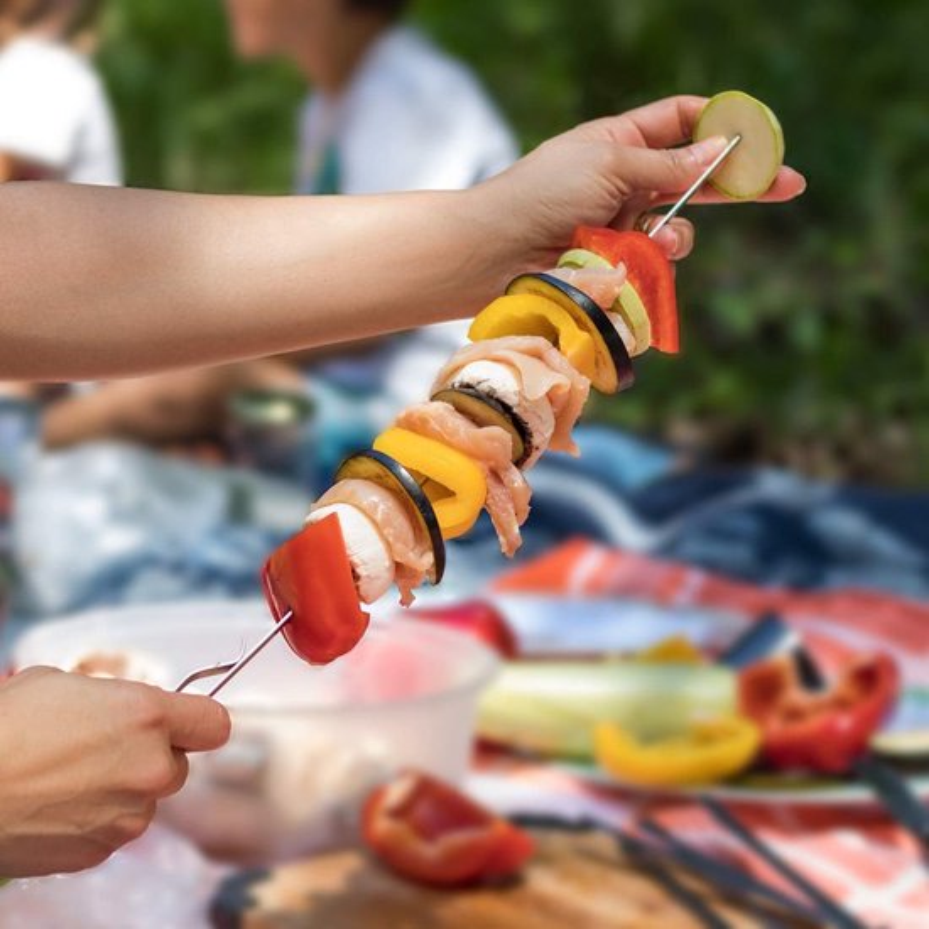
14 centimeters wide hole, the vegetable on plate at (600, 700) pass or not
True or false? True
Can you tell me which is farther away, the vegetable on plate at (600, 700) or the food skewer at (492, 418)? The vegetable on plate
How far is the vegetable on plate at (600, 700) to the food skewer at (492, 418)? Round it. Approx. 48 centimeters
Compute the real length of the red bell pepper piece at (440, 835). Round it. Approx. 9 centimeters
